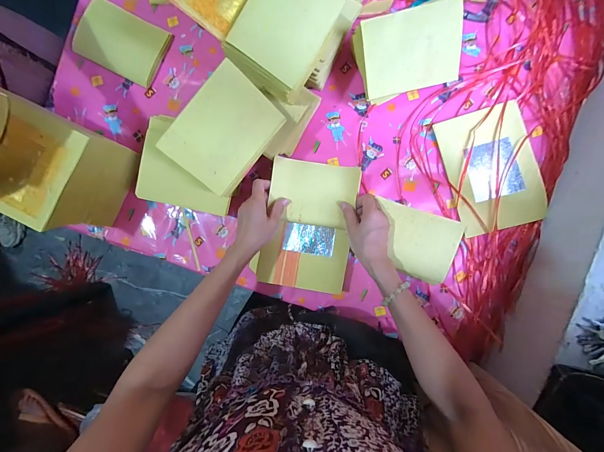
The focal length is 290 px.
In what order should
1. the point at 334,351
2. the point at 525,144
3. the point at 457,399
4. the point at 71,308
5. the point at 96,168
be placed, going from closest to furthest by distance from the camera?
the point at 457,399 → the point at 334,351 → the point at 96,168 → the point at 525,144 → the point at 71,308

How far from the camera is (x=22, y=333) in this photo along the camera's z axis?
1115 mm

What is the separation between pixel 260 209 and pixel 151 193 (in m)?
0.208

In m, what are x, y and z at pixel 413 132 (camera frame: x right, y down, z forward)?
(0.223, -0.186, 0.569)

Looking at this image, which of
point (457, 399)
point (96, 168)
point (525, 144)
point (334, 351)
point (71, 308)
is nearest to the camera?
point (457, 399)

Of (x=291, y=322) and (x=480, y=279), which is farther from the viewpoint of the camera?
(x=480, y=279)

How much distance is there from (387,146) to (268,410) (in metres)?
0.492

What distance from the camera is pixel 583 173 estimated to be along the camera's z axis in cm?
51.4

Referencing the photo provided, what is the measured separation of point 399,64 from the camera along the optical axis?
489mm

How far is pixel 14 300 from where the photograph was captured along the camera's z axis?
1092 millimetres

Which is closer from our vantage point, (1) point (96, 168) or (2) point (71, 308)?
(1) point (96, 168)

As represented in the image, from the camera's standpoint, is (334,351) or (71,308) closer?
(334,351)

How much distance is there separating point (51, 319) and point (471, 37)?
1.696 metres

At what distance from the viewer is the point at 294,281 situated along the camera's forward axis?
0.529 metres

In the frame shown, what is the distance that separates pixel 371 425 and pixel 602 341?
1.310 feet

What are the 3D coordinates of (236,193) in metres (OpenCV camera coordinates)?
(-0.130, -0.064, 0.572)

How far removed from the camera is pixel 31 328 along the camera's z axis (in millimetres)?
1140

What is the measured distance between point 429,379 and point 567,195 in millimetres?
437

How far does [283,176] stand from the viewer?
1.700ft

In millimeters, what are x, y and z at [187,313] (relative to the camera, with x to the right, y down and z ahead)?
(-154, 118, 386)

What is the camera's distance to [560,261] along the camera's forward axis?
0.491m

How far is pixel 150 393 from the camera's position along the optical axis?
0.315 m

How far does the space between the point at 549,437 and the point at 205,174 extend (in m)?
0.594
